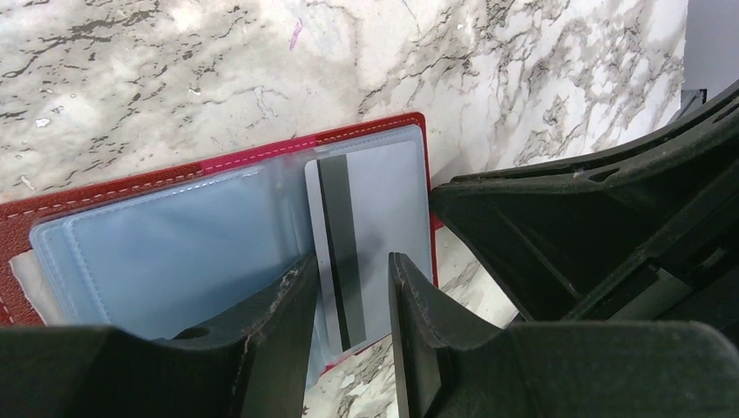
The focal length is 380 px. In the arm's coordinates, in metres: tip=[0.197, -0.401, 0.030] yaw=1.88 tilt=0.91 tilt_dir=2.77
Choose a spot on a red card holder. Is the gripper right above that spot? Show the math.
Red card holder: at (130, 186)
Spot straight below the gripper: (344, 256)
Gap right in the image ~ -0.071 m
Gap up in the image ~ 0.034 m
Image right, in the arm's axes = (cos(yaw), sin(yaw)) = (cos(1.88), sin(1.88)) = (-0.304, 0.953)
Image up, in the arm's axes = (-sin(yaw), cos(yaw)) = (-0.953, -0.304)
Move = gap right * image right + gap up * image up = -0.071 * (-0.304, 0.953) + 0.034 * (-0.953, -0.304) = (-0.011, -0.078) m
Target = tip + move = (0.197, -0.401) + (-0.011, -0.078) = (0.186, -0.479) m
Length of the move = sqrt((-0.011)**2 + (-0.078)**2) = 0.079 m
Lined up (within 0.02 m)? 0.079 >= 0.02, so no
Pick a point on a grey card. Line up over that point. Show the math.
Grey card: at (383, 199)
Spot straight below the gripper: (344, 256)
Gap right in the image ~ 0.020 m
Gap up in the image ~ 0.021 m
Image right, in the arm's axes = (cos(yaw), sin(yaw)) = (cos(1.88), sin(1.88)) = (-0.304, 0.953)
Image up, in the arm's axes = (-sin(yaw), cos(yaw)) = (-0.953, -0.304)
Move = gap right * image right + gap up * image up = 0.020 * (-0.304, 0.953) + 0.021 * (-0.953, -0.304) = (-0.026, 0.013) m
Target = tip + move = (0.197, -0.401) + (-0.026, 0.013) = (0.171, -0.388) m
Length of the move = sqrt((-0.026)**2 + 0.013**2) = 0.029 m
Lined up to begin with (within 0.02 m)? 0.029 >= 0.02, so no
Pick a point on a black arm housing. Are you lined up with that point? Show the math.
Black arm housing: at (593, 227)
Spot straight below the gripper: (344, 256)
Gap right in the image ~ 0.052 m
Gap up in the image ~ 0.018 m
Image right, in the arm's axes = (cos(yaw), sin(yaw)) = (cos(1.88), sin(1.88)) = (-0.304, 0.953)
Image up, in the arm's axes = (-sin(yaw), cos(yaw)) = (-0.953, -0.304)
Move = gap right * image right + gap up * image up = 0.052 * (-0.304, 0.953) + 0.018 * (-0.953, -0.304) = (-0.033, 0.044) m
Target = tip + move = (0.197, -0.401) + (-0.033, 0.044) = (0.164, -0.357) m
Length of the move = sqrt((-0.033)**2 + 0.044**2) = 0.055 m
Lined up (within 0.02 m)? 0.055 >= 0.02, so no
